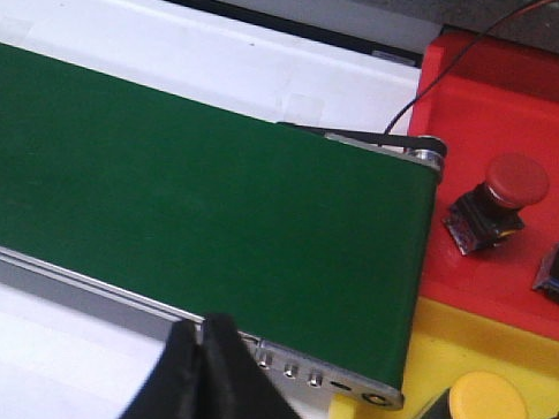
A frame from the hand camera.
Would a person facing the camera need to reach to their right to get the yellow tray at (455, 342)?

no

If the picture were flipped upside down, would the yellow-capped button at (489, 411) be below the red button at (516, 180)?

no

